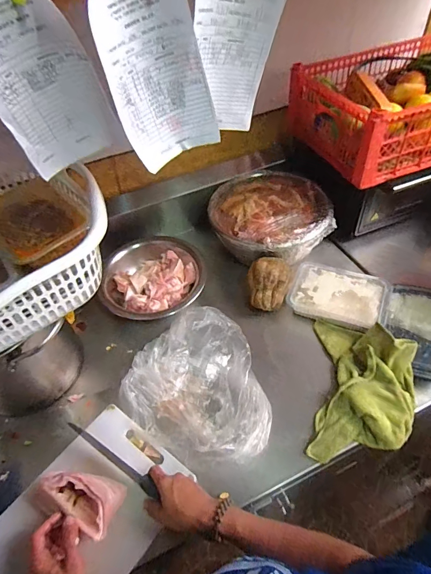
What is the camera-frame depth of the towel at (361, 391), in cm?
64.9
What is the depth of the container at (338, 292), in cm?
79.1
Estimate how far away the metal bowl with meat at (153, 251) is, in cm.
83.6
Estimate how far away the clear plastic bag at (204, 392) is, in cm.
67.0
